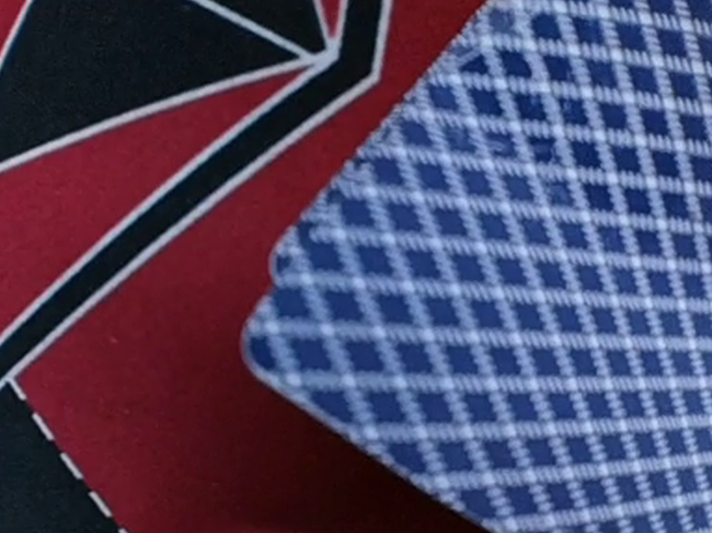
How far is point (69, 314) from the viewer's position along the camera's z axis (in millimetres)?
83

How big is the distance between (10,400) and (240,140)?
5.4 centimetres

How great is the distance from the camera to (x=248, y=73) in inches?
2.96

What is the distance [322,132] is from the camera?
76 millimetres

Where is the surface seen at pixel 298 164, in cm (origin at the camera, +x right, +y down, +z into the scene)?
(-0.7, -1.3, 7.7)

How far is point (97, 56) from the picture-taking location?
76mm

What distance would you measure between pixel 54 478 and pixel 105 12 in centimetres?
7.0

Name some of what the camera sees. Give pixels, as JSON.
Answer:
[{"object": "blue-backed card deck", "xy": [629, 298]}]

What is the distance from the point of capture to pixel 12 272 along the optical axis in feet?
0.27

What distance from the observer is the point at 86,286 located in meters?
0.08

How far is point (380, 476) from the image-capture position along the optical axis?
0.272ft

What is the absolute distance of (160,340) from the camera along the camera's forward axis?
82 millimetres

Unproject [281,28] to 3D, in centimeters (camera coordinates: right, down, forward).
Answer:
(-0.9, -2.9, 7.4)

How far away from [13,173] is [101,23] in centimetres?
2.4
